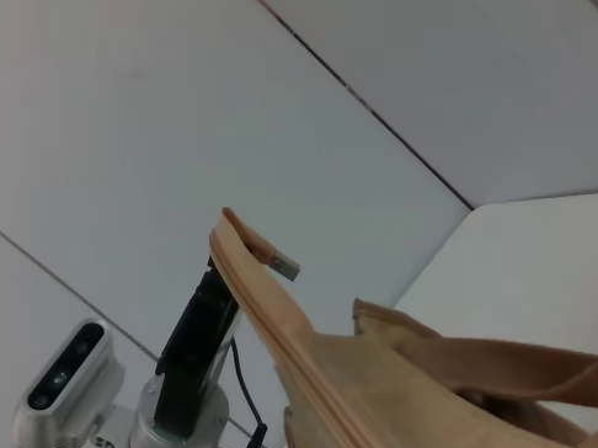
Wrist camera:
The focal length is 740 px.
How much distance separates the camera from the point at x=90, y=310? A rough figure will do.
About 0.84 m.
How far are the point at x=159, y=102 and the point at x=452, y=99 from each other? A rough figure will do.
About 0.33 m.
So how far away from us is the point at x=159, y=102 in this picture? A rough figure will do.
About 0.87 m.
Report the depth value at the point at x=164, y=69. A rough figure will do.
About 0.87 m.
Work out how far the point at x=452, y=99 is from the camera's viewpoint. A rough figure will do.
About 0.81 m.
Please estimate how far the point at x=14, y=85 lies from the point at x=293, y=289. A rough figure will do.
About 0.40 m.
